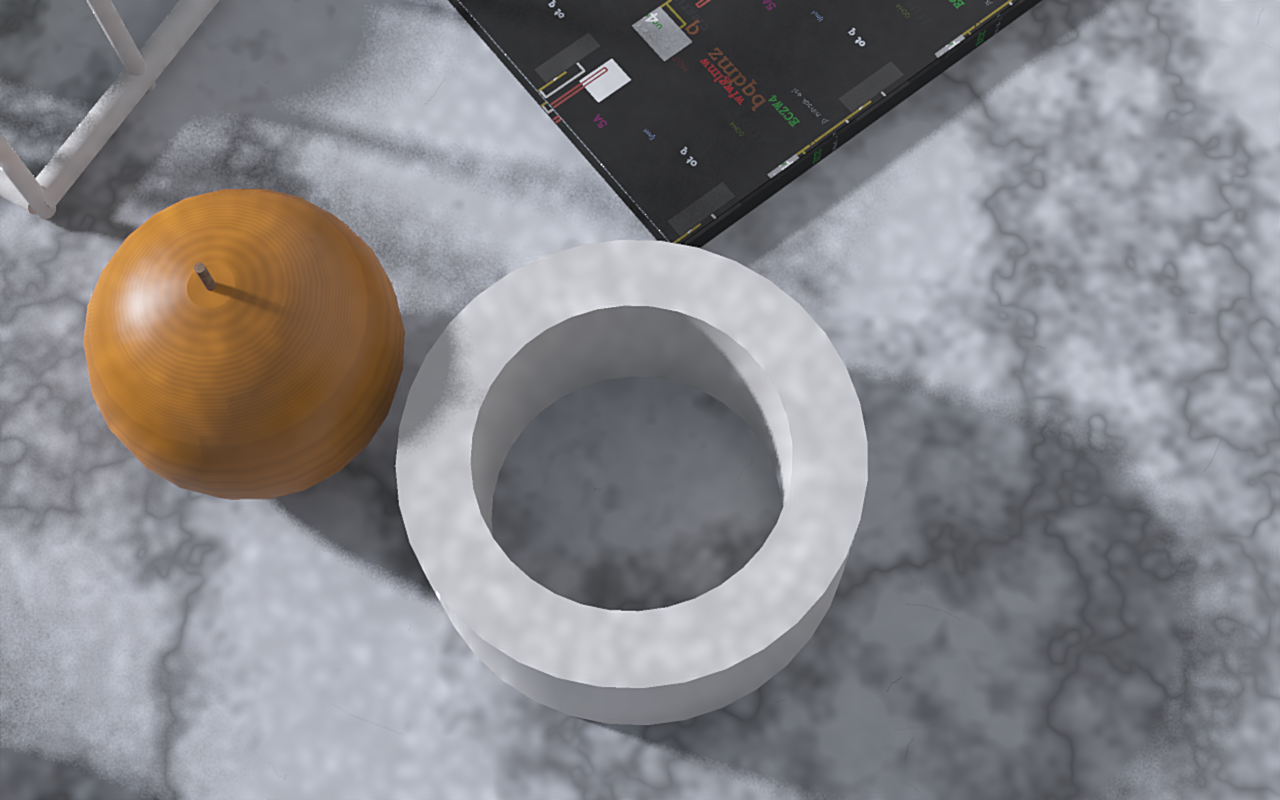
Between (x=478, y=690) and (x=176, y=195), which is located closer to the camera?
(x=478, y=690)

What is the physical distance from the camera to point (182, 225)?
0.417 m

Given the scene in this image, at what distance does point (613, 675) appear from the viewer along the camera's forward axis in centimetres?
39.7

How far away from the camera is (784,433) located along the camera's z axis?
428 millimetres

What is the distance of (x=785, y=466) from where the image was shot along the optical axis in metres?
0.438

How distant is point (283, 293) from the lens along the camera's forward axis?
0.408 metres

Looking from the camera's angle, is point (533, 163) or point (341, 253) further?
point (533, 163)

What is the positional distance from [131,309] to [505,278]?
0.089 meters

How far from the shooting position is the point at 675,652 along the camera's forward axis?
39.8cm

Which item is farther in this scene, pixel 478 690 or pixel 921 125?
pixel 921 125

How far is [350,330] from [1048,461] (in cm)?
18.4

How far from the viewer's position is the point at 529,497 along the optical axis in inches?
18.19

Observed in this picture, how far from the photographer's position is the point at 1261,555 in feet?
1.482

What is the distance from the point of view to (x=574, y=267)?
0.432m

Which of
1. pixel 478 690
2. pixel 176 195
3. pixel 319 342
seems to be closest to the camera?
pixel 319 342

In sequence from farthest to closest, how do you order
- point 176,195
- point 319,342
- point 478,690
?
1. point 176,195
2. point 478,690
3. point 319,342

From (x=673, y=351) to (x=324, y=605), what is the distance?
11.1 cm

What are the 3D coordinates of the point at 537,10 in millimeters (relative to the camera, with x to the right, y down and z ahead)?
(-29, -111, 502)

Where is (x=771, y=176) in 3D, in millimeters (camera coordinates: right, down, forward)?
(36, -61, 482)

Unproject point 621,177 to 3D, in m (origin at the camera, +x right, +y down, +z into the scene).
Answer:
(-0.005, -0.061, 0.483)

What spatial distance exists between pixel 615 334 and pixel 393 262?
0.256 feet

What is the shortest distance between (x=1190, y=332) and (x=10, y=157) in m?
0.317

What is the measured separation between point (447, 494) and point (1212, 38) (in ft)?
0.856
